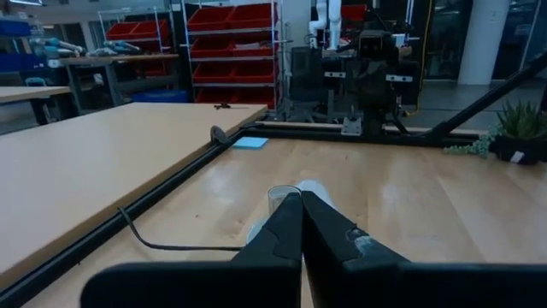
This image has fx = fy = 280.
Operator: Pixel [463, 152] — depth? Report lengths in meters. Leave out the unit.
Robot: 0.635
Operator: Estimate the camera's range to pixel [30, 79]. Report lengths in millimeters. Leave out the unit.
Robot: 3252
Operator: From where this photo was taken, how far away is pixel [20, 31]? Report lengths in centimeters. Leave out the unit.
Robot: 384.7
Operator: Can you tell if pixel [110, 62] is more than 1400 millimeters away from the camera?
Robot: Yep
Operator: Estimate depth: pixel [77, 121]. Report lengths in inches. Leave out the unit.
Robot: 40.3
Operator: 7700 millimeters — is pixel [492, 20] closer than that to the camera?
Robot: Yep
